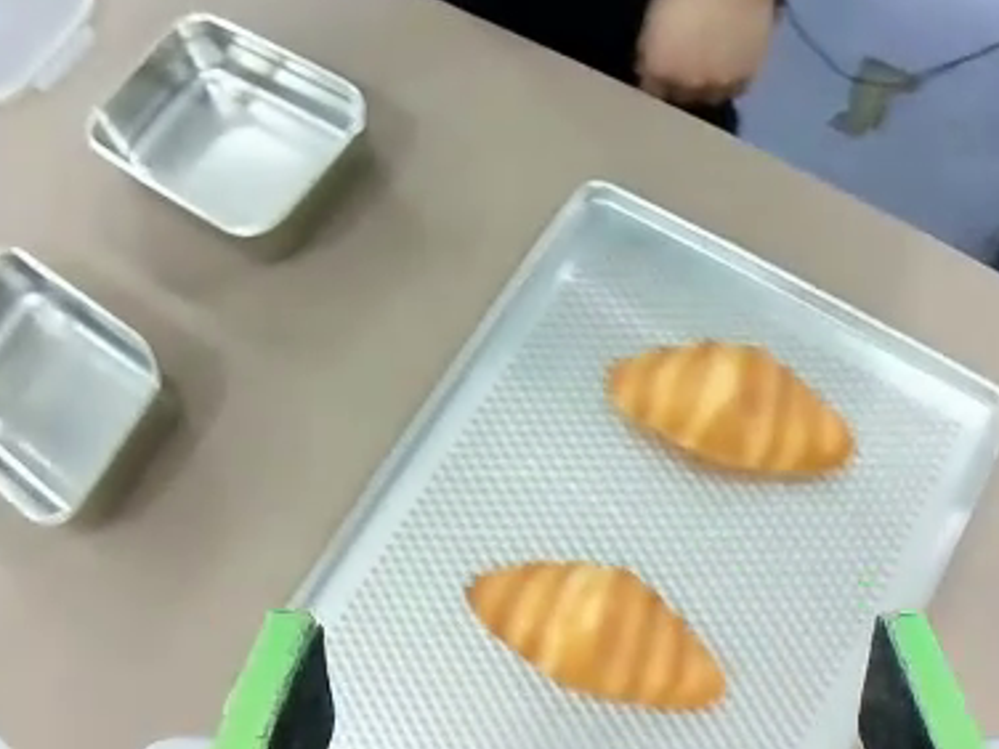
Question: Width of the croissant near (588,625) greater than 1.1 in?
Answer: yep

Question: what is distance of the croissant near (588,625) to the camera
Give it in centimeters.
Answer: Somewhere near 47.4 cm.

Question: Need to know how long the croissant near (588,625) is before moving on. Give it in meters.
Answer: That's around 0.127 m.

